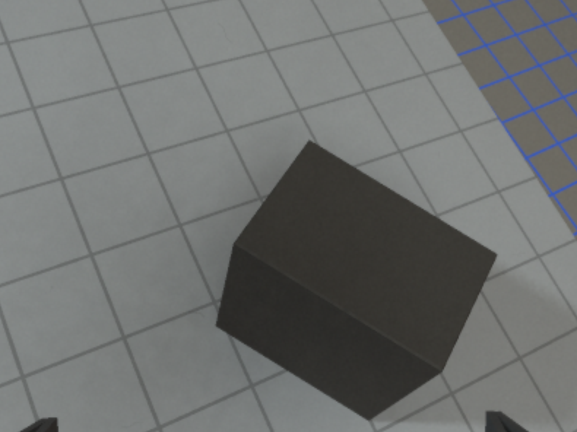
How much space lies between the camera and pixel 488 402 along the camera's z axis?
320mm

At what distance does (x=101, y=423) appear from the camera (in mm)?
290

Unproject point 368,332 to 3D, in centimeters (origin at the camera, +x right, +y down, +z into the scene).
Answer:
(2.8, 4.0, 23.0)

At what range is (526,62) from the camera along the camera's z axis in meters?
0.429

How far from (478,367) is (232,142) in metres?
0.172

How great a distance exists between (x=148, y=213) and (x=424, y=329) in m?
0.163

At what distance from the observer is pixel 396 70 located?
15.89 inches

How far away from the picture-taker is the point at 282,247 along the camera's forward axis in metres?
0.234

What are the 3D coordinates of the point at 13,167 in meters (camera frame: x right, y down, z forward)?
(-0.131, -0.023, 0.336)

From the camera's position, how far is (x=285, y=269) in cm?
23.0

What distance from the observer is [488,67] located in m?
0.421

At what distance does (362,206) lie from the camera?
9.69 inches

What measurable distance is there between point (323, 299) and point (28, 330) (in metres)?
0.146

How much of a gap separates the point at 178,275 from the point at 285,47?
154mm
